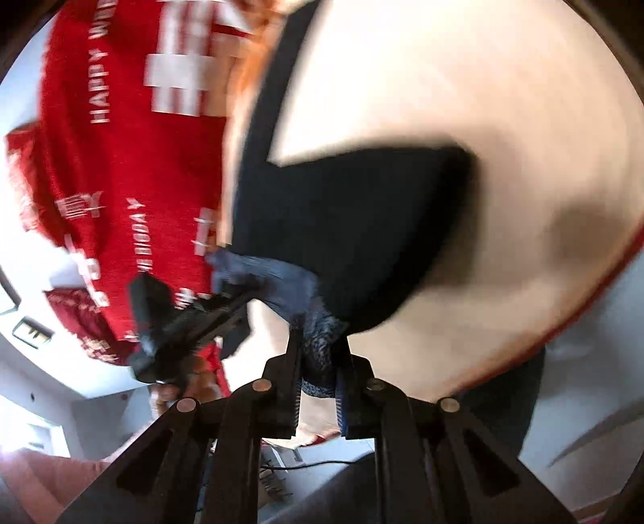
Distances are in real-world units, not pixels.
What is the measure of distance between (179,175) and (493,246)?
51.6cm

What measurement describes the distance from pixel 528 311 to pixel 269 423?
138mm

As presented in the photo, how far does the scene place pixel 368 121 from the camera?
15.4 centimetres

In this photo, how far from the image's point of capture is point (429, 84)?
11.5 centimetres

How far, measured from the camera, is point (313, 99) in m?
0.195

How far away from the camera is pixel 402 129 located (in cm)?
13.5

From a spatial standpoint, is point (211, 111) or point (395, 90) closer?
point (395, 90)

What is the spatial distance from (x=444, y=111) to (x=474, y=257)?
9.0cm

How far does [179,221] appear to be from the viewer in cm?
51.2

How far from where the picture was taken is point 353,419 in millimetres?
64

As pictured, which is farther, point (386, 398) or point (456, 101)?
point (456, 101)

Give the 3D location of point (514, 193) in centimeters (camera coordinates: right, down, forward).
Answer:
(10.4, -4.2, 9.6)

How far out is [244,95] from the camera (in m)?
0.326

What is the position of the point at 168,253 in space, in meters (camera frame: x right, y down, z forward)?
(-0.398, -0.052, 0.583)

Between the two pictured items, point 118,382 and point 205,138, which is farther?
point 118,382

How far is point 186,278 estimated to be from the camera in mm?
657

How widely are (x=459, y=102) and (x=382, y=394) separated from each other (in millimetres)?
156
